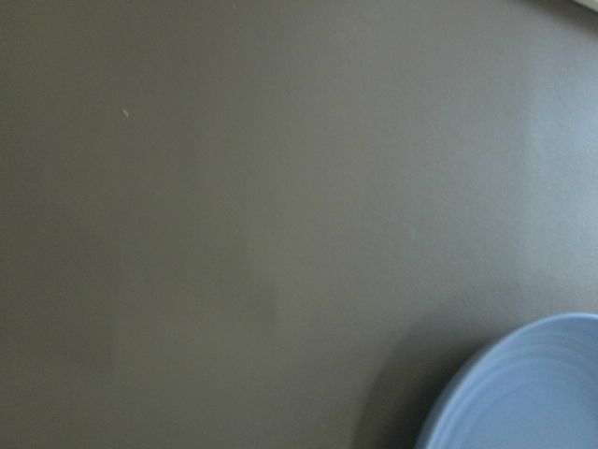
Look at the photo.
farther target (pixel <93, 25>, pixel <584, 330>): pixel <584, 330>
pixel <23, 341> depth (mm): 182
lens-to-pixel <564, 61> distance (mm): 297
